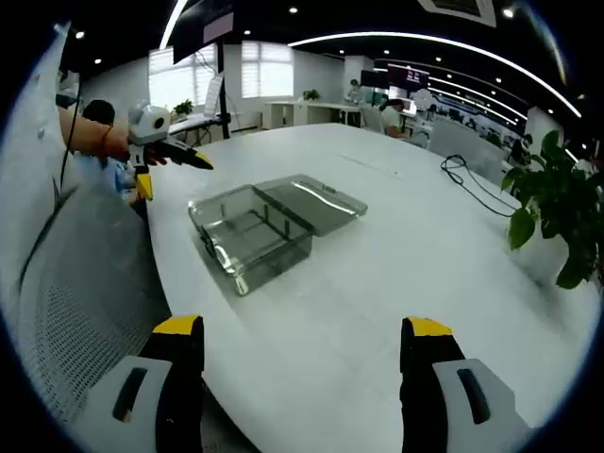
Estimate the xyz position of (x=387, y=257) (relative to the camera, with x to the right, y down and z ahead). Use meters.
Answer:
(0.121, 0.037, 0.265)

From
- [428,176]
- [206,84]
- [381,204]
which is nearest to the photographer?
[381,204]

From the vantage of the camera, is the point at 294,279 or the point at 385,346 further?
the point at 294,279

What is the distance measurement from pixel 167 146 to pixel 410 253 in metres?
0.47

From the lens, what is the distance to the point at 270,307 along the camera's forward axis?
0.669 ft

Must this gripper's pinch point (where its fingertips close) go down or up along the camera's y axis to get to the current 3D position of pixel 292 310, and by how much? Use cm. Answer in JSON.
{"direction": "down", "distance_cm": 2.4}

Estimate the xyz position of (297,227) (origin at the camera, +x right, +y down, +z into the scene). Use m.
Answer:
(-0.006, -0.004, 0.264)

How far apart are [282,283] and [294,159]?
442 millimetres

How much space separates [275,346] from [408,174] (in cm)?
58.1

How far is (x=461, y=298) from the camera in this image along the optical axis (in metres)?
0.20

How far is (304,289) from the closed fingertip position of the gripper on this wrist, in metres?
0.10

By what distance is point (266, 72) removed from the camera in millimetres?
3911

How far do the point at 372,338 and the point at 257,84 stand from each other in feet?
18.22

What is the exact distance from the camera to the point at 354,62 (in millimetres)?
4044

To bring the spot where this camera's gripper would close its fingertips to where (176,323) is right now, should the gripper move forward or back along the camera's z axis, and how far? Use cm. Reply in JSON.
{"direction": "back", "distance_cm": 3.7}

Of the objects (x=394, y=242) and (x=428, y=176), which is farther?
(x=428, y=176)

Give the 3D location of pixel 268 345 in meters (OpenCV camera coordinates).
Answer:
(-0.033, 0.111, 0.168)

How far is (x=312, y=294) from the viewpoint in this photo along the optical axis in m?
0.22

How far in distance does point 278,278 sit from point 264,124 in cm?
524.7

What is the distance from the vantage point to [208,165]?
348 millimetres

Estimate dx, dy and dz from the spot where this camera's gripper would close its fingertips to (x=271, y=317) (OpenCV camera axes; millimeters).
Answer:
(-37, 29, 68)

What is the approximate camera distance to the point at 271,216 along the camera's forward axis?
0.31 m

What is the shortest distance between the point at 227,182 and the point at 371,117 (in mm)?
2136

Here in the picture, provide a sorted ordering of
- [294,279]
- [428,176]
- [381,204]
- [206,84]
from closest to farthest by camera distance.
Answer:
[294,279], [381,204], [428,176], [206,84]

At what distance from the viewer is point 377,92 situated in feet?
9.44

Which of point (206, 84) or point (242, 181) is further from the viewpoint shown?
point (206, 84)

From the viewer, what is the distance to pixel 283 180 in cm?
37.4
